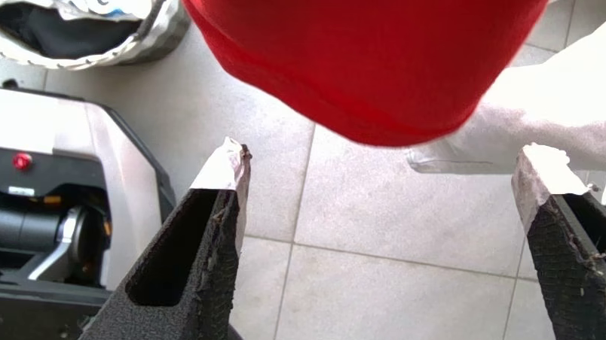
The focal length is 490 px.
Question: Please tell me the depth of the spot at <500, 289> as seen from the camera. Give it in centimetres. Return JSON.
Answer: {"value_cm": 109.2}

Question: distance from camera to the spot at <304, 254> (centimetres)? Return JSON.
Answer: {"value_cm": 110.1}

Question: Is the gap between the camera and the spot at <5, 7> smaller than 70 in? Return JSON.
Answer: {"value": true}

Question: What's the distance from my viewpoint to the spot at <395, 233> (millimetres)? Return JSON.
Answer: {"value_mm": 1092}

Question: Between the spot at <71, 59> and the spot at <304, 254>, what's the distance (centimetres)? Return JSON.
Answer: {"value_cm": 60.3}

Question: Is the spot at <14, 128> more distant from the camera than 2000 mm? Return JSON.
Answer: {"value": false}

